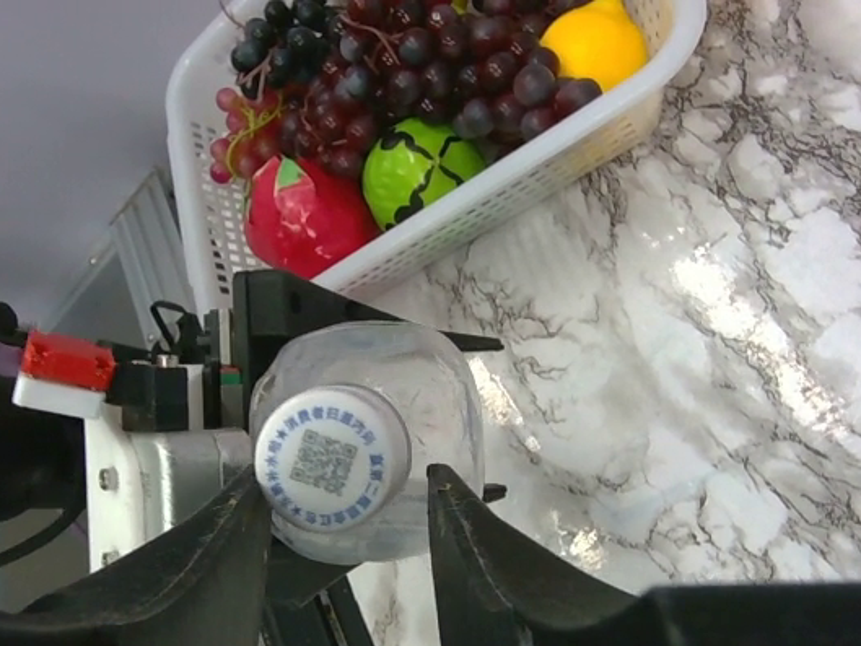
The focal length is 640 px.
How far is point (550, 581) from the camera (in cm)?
7.9
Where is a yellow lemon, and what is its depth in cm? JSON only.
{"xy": [598, 44], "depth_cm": 33.6}
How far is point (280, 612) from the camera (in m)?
0.51
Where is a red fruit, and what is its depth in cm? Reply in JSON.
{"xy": [310, 218], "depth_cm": 42.4}
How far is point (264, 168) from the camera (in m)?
0.45
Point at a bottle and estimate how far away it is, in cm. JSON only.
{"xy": [360, 405], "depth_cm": 12.9}
